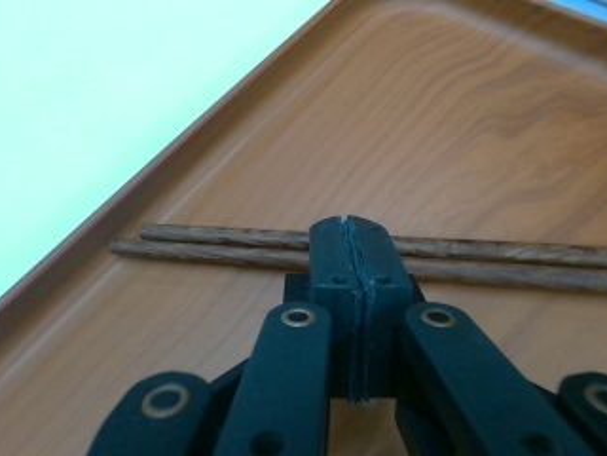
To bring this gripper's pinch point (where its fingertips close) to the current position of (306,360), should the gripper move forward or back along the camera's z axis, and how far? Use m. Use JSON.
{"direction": "back", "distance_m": 0.052}

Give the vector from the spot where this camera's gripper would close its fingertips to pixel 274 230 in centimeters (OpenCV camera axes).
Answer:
(-1.9, -0.6, 0.9)

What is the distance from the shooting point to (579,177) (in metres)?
0.125

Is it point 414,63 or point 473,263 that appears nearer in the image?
point 473,263

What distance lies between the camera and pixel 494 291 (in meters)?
0.111

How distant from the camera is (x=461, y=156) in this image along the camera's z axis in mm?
131

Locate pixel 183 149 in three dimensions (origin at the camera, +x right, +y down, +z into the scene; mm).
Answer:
(-38, -25, 127)

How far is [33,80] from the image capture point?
162mm

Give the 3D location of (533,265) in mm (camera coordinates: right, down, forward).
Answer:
(63, 10, 113)

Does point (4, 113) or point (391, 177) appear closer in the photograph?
point (391, 177)

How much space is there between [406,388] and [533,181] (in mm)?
86

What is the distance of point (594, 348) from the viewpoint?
0.337 ft

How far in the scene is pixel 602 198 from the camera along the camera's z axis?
0.398 ft

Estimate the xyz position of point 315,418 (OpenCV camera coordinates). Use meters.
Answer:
(0.001, 0.023, 0.050)

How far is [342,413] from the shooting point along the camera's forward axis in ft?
0.302

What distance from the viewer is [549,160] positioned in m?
0.128

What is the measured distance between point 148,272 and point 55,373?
0.035m

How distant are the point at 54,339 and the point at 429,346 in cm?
10.1

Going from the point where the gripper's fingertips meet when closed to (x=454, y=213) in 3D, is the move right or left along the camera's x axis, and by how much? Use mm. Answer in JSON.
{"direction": "right", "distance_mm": 35}

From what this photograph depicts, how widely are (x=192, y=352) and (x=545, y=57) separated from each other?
15.6 centimetres

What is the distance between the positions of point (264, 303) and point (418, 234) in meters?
0.048

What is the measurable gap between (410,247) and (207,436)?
0.075m

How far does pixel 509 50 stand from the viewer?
0.151 m

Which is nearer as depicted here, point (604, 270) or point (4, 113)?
point (604, 270)

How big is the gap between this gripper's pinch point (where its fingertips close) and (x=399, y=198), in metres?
0.028
